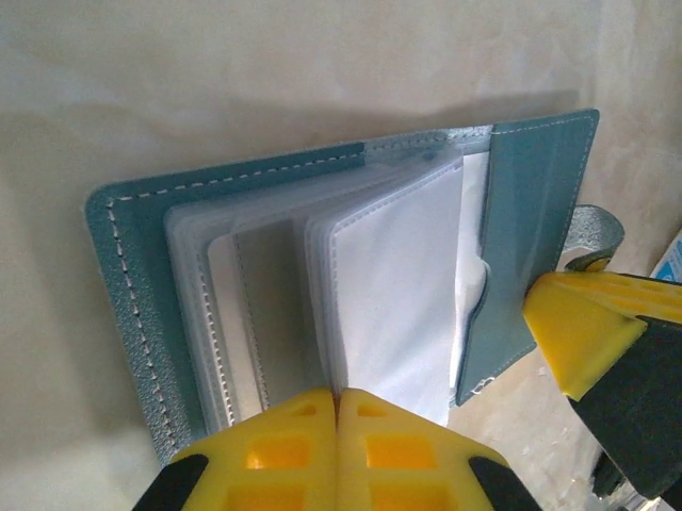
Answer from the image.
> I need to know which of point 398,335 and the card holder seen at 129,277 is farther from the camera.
Point 398,335
